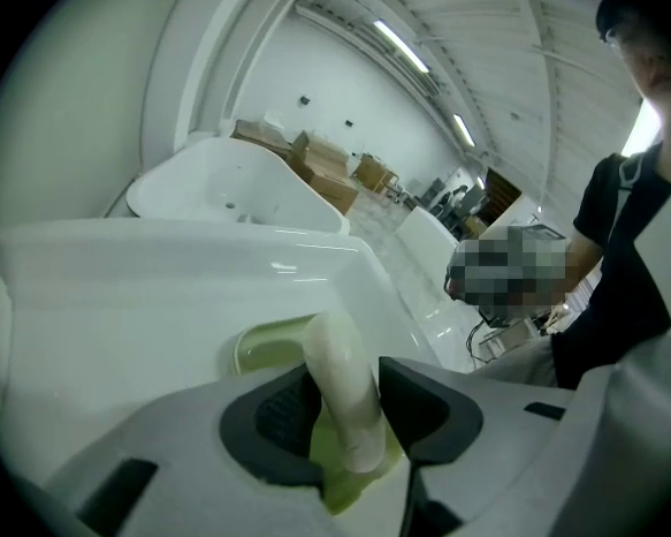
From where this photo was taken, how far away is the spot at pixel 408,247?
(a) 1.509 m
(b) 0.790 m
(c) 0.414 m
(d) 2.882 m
d
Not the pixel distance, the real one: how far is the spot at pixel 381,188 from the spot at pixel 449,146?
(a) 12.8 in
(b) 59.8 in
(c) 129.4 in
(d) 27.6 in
c
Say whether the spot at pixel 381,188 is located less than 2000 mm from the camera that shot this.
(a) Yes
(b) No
b
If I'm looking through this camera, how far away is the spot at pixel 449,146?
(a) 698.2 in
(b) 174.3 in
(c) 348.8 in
b
